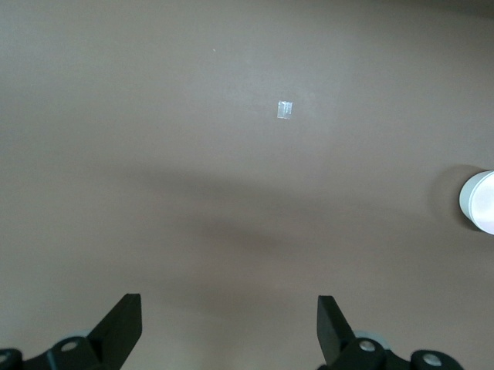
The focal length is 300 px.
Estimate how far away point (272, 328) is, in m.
0.631
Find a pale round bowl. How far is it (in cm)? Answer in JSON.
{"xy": [480, 203], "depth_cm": 52.3}
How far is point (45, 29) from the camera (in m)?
0.522
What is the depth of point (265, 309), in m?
0.622
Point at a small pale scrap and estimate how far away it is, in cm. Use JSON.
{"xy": [284, 110], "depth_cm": 54.0}
